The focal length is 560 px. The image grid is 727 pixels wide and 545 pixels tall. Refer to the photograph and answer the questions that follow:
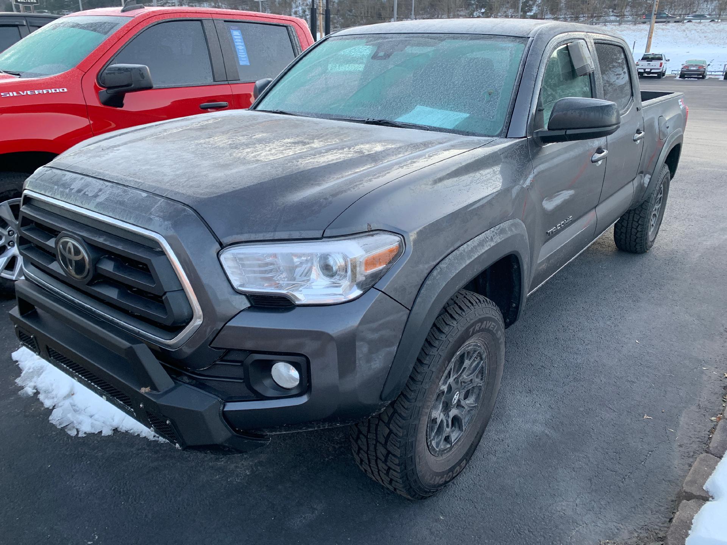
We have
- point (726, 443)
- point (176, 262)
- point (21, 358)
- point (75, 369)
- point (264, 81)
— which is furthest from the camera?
point (264, 81)

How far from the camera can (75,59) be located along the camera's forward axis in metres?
4.06

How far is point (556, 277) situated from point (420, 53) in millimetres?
2375

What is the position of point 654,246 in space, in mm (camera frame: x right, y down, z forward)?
(2741, -248, 5328)

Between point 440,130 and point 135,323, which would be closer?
point 135,323

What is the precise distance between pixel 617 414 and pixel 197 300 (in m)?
2.24

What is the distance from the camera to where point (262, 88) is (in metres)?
3.78

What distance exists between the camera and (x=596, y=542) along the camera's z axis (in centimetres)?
214

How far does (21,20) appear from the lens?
22.2 ft

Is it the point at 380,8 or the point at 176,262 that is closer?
the point at 176,262

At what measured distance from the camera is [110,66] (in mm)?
4031

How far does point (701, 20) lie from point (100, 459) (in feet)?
270

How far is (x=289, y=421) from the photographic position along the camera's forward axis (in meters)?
1.78

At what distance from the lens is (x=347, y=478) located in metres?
2.45

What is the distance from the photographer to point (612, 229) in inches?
235

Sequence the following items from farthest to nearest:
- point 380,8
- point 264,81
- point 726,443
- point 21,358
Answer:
point 380,8, point 264,81, point 21,358, point 726,443

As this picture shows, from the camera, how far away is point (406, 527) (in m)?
2.20

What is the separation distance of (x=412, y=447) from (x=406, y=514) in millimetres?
404

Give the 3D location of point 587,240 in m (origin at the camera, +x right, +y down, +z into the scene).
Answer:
(1.42, -0.20, 3.58)

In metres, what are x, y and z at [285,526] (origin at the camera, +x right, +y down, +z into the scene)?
(-0.30, 0.98, 2.19)

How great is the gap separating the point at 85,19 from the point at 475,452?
441cm

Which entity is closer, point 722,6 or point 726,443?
point 726,443

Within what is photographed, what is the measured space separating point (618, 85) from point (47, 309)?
11.9 ft
